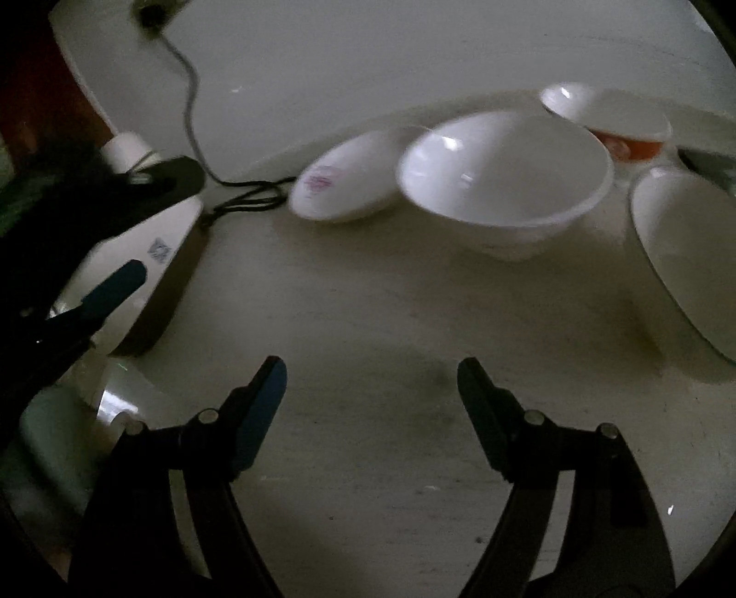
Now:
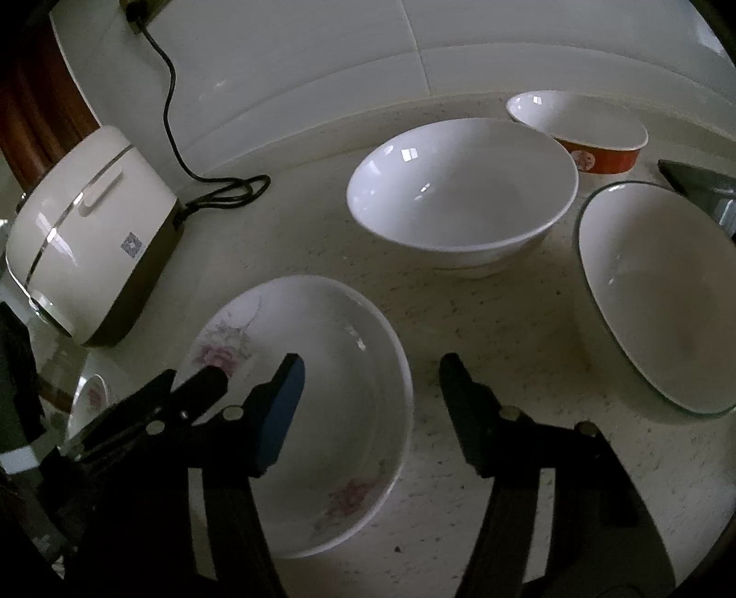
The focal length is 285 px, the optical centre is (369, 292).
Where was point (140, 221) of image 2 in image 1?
[167, 227]
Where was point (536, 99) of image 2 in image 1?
[566, 93]
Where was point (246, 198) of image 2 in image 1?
[276, 200]
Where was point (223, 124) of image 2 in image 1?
[248, 127]
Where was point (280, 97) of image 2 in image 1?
[306, 98]
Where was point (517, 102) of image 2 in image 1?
[550, 95]
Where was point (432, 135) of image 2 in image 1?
[471, 125]
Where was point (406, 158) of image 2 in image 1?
[448, 145]
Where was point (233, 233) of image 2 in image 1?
[265, 235]
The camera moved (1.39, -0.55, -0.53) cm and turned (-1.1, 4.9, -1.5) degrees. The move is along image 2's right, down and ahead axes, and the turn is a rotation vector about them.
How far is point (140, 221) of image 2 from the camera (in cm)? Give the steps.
In image 1: (167, 227)
Lens distortion: too large to triangulate
Estimated depth ≈ 25.1 cm
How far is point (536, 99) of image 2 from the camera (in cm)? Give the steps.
In image 1: (566, 93)
Lens distortion: too large to triangulate
Estimated depth ≈ 14.9 cm
